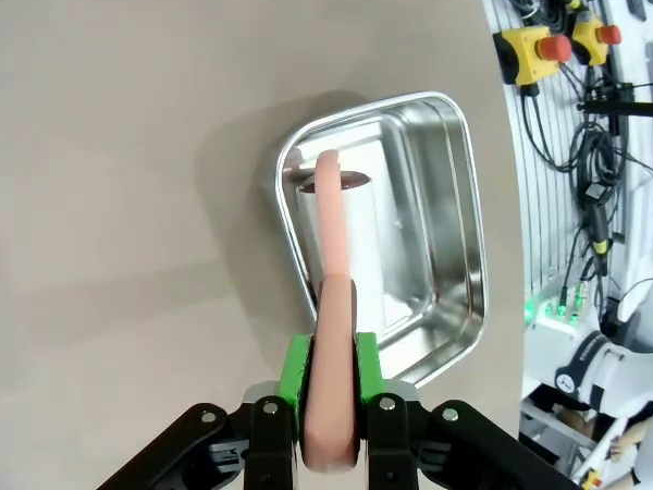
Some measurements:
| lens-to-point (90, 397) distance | 212 mm |
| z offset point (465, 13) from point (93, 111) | 93 mm |
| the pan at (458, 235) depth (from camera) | 266 mm |
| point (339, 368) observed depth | 124 mm |
